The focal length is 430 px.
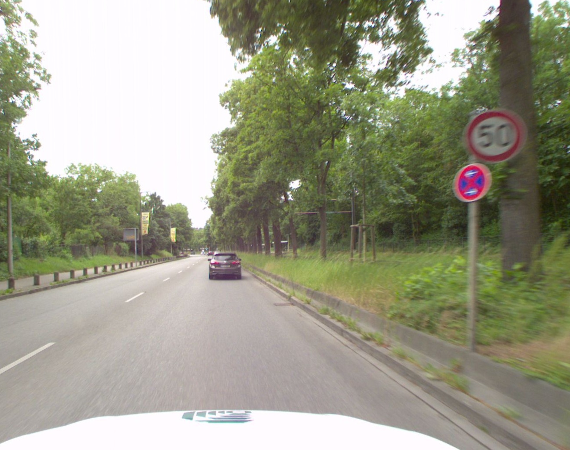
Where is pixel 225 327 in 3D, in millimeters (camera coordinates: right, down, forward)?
(-1233, 2012, 8327)

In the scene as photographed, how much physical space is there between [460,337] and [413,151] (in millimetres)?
36144

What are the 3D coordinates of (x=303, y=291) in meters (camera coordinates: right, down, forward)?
(0.47, 2.06, 13.49)

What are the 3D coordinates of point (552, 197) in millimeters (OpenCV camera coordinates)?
(14809, -1470, 27640)

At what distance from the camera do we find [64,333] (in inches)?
281

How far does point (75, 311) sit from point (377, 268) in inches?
291

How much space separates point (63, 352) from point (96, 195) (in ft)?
216

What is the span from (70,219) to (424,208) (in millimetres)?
37427

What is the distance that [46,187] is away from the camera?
24982mm

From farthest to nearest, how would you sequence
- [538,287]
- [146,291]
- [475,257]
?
[146,291] → [475,257] → [538,287]

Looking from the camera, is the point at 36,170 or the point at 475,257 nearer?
the point at 475,257

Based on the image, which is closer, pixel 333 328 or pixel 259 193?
pixel 333 328

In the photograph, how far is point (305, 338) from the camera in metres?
7.36

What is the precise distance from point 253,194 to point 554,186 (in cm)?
1585

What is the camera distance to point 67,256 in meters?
33.1

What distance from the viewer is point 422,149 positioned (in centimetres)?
4378

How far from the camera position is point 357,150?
1518 cm

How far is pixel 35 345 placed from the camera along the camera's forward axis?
627cm

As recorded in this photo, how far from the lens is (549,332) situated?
485 centimetres

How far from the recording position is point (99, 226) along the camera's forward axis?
5030 cm

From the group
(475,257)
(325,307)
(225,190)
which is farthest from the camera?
(225,190)

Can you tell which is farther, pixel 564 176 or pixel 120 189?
pixel 120 189

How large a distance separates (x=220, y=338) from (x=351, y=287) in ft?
11.6
